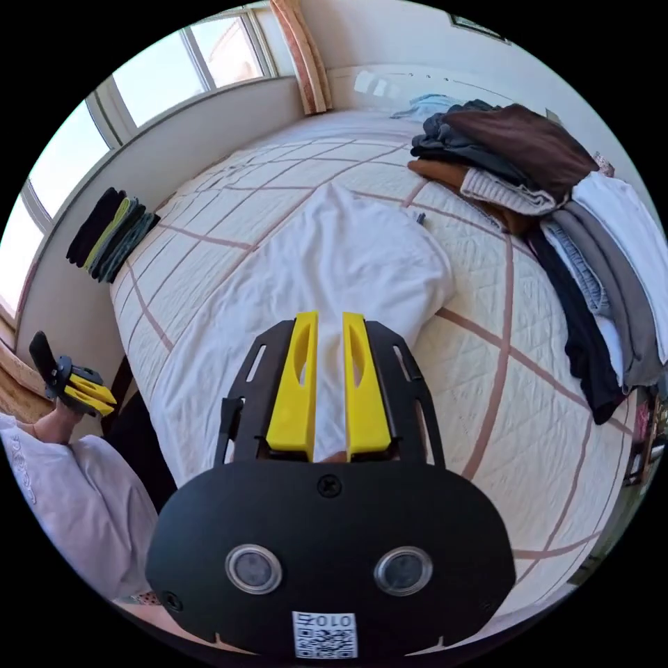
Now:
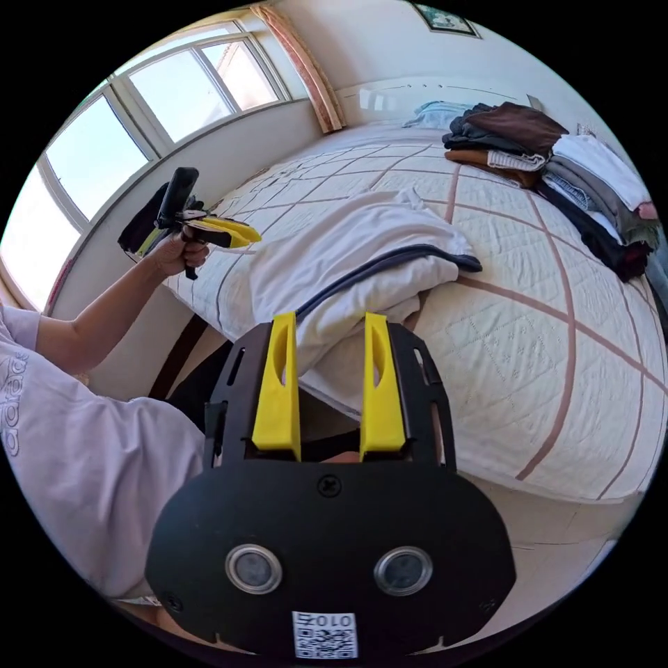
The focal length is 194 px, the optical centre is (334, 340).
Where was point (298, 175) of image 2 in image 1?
[239, 179]
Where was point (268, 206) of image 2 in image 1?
[190, 229]
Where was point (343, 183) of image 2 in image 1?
[262, 208]
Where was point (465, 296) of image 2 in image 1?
hidden
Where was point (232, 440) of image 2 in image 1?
on the gripper
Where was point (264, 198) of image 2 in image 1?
[195, 211]
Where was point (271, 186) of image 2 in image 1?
[212, 190]
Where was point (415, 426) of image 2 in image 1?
on the gripper
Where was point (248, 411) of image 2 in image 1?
on the gripper
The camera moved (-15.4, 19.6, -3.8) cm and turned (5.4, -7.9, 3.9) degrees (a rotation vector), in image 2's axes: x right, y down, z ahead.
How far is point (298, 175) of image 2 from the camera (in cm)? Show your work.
In image 1: (239, 179)
Lens distortion: too large to triangulate
Depth by eye ≈ 64.8 cm
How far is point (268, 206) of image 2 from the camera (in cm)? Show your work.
In image 1: (190, 229)
Lens distortion: too large to triangulate
Depth by eye ≈ 53.4 cm
